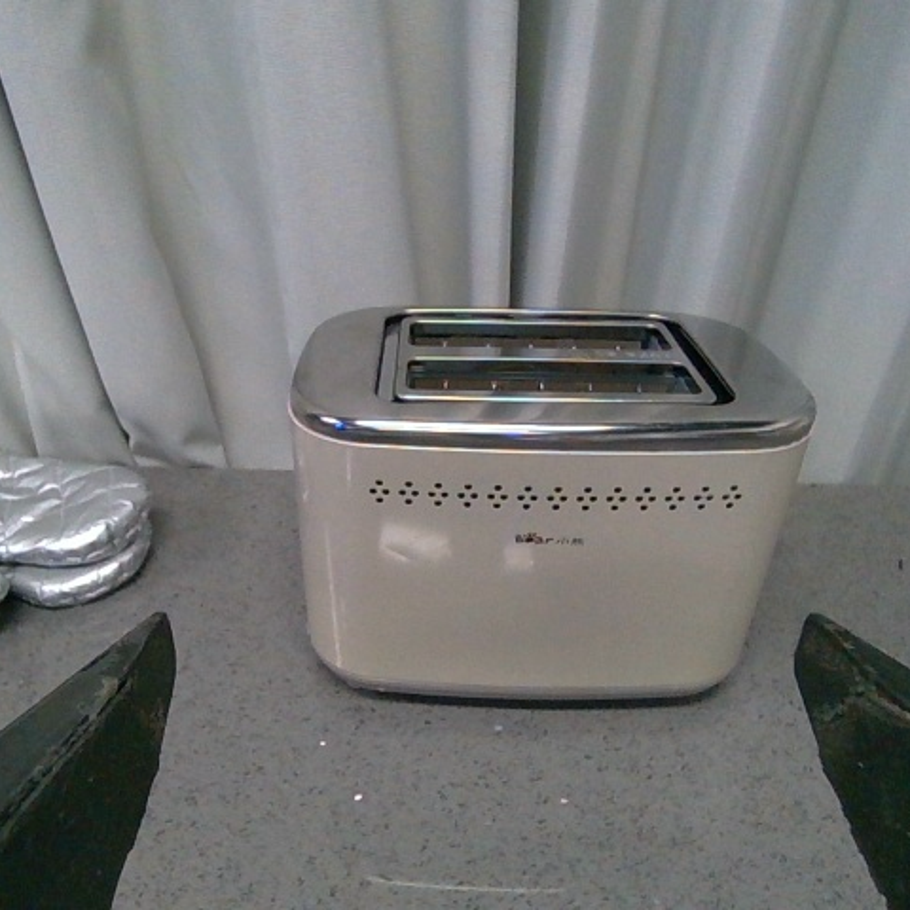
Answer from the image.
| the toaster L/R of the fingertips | right |
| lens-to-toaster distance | 34.4 cm |
